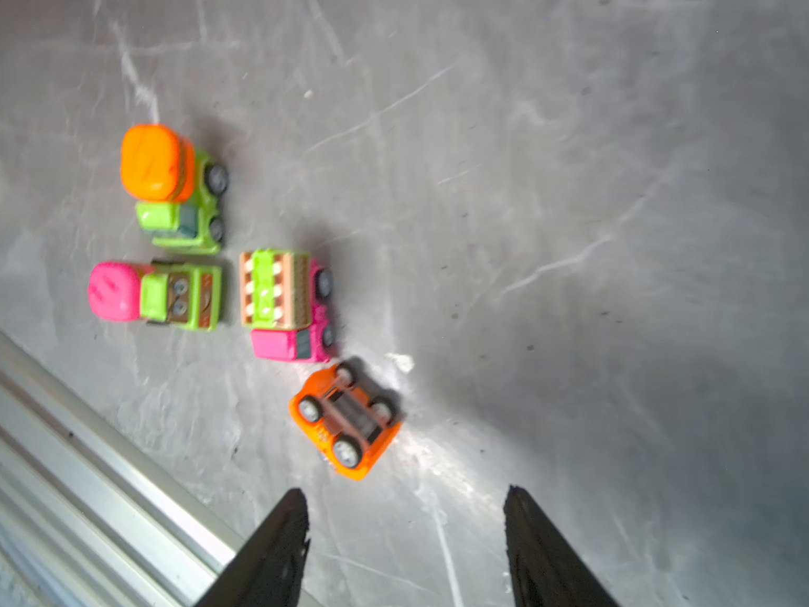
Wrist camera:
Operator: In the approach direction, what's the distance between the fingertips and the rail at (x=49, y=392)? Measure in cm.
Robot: 11
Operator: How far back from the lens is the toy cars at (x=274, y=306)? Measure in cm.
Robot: 14
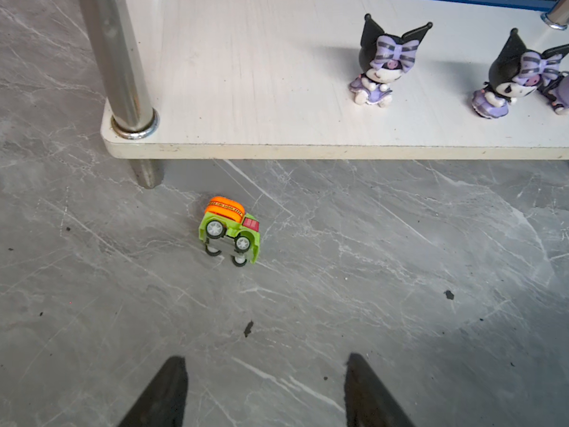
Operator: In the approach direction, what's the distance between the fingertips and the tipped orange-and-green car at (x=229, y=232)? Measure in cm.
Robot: 13
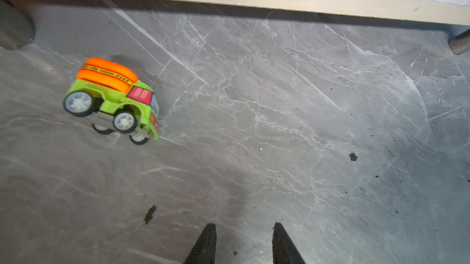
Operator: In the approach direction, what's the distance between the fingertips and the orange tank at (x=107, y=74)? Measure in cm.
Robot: 4
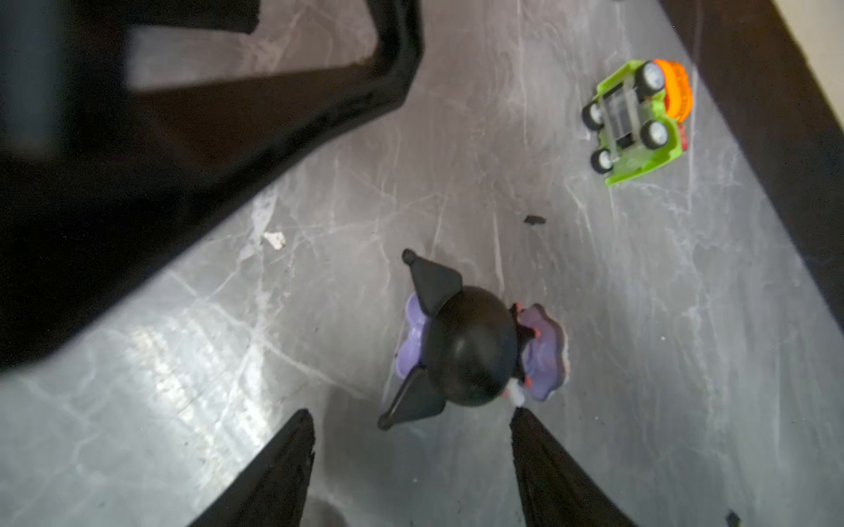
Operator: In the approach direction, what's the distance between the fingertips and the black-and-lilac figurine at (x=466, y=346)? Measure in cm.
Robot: 1
